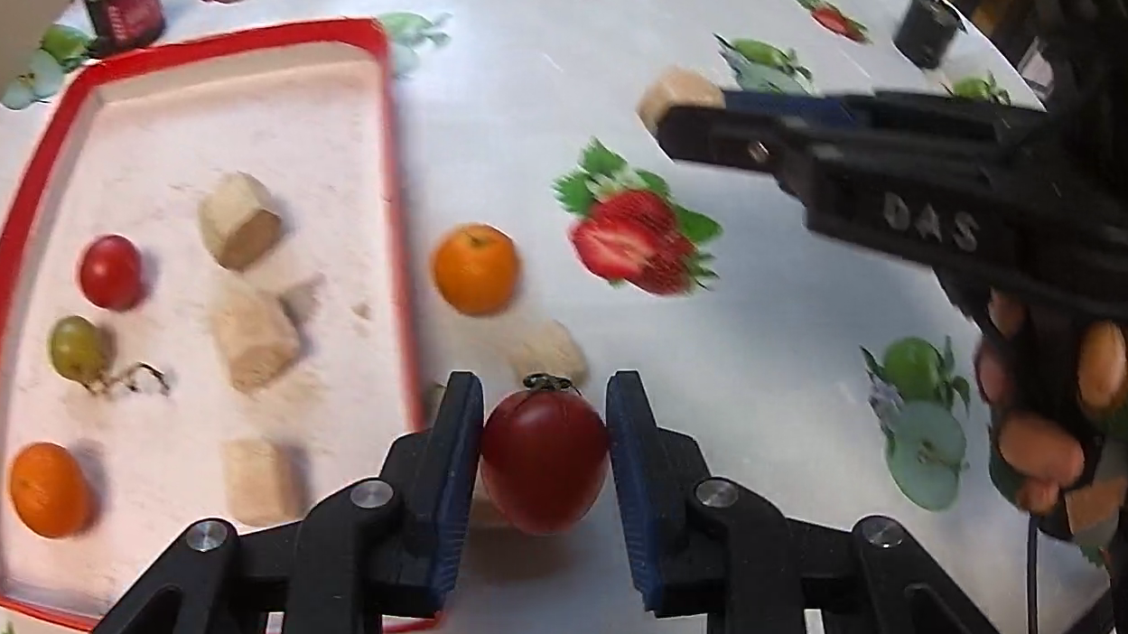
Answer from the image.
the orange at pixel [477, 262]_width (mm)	33
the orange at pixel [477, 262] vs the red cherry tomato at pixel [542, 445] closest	red cherry tomato
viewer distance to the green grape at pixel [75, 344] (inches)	6.4
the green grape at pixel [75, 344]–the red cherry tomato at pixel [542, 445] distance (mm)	193
